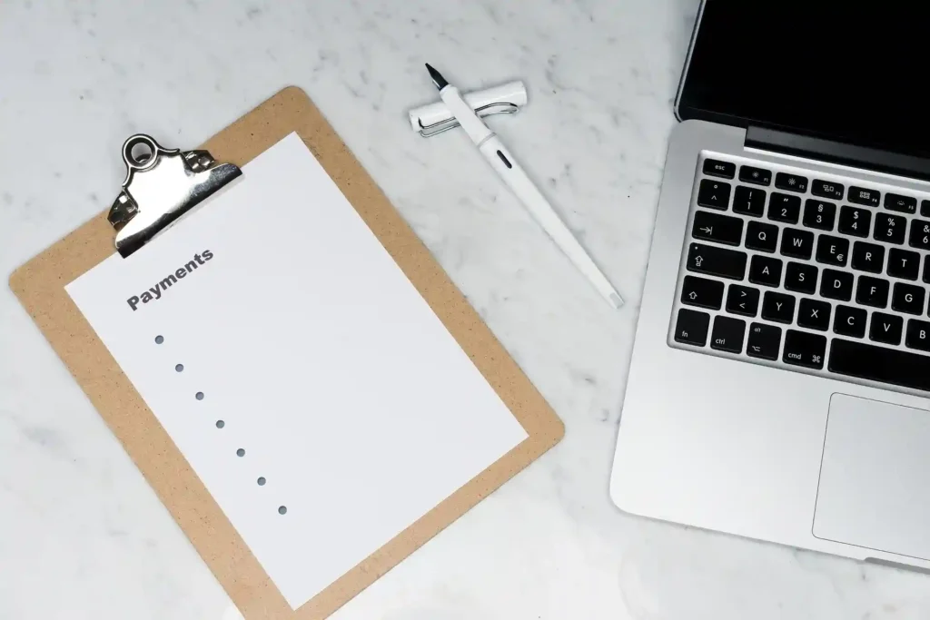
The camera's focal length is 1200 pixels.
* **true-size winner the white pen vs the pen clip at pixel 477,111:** white pen
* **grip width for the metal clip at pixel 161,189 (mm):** 64
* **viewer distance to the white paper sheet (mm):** 622
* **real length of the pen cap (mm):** 65
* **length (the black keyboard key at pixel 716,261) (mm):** 30
